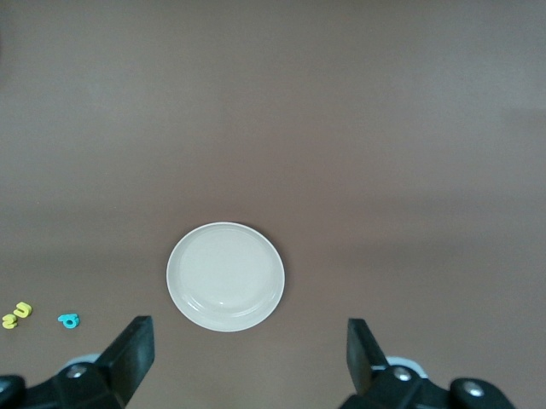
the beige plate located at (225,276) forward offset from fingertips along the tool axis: 40.1 centimeters
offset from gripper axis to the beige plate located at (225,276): Left by 7.2 centimeters, then down by 11.0 centimeters
